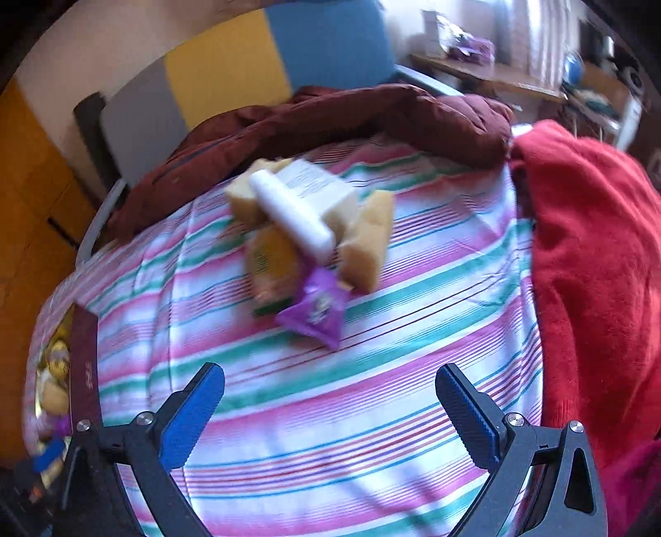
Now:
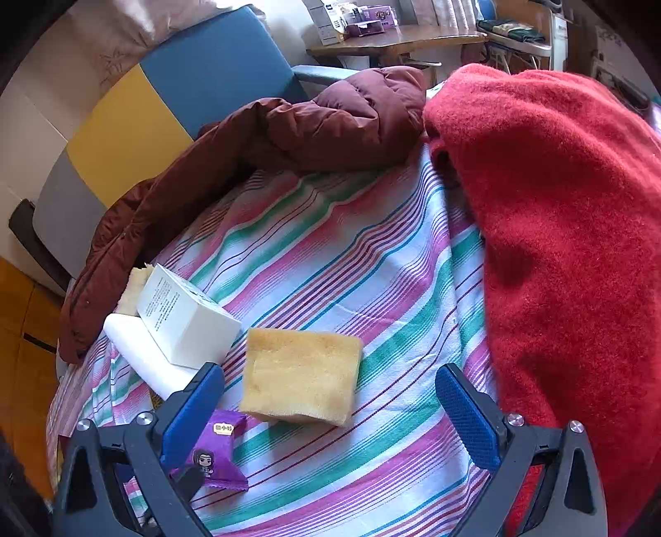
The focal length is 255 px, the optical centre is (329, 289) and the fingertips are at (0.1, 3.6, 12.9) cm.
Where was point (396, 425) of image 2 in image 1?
[473, 312]
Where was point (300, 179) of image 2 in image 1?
[416, 152]
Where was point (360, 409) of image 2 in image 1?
[451, 296]
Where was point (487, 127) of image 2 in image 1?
[554, 162]
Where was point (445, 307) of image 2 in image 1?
[511, 246]
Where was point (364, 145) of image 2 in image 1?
[475, 146]
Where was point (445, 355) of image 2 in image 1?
[509, 273]
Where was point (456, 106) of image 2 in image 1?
[539, 144]
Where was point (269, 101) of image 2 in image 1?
[418, 89]
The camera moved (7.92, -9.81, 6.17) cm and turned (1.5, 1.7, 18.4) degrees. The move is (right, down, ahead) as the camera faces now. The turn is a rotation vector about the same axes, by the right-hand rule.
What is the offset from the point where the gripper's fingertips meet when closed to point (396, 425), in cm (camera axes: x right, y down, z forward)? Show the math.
Match in image 1: (473, 312)
Lens distortion: too large to triangulate
Estimated depth ≈ 13.6 cm
Right of the camera ≈ 4.1 cm
Down from the camera ≈ 8.3 cm
Offset = (right, down, depth) - fingertips = (4.1, 8.3, 13.6) - (0.1, 3.6, 12.9) = (4.0, 4.7, 0.7) cm
If I closed now, would that point be between the fingertips? no
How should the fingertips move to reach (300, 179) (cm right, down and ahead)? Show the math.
Match in image 1: (416, 152)
Lens distortion: too large to triangulate
Estimated depth ≈ 25.9 cm
Right of the camera ≈ -3.1 cm
Down from the camera ≈ -12.0 cm
Offset = (right, down, depth) - fingertips = (-3.1, -12.0, 25.9) - (0.1, 3.6, 12.9) = (-3.2, -15.6, 13.0) cm
If I closed now, would that point be between the fingertips? no
